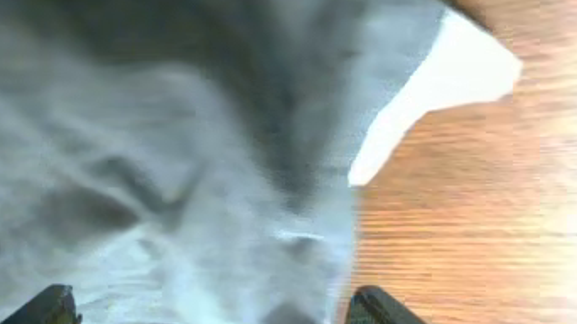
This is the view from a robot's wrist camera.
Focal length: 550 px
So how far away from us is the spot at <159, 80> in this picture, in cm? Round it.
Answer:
16 cm
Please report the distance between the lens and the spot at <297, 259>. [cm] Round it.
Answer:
19 cm
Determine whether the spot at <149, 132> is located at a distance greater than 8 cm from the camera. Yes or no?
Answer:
yes
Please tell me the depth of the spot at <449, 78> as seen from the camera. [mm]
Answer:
145 mm
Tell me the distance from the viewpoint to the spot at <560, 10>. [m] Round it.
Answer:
0.13 m
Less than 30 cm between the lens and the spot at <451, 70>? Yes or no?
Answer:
yes
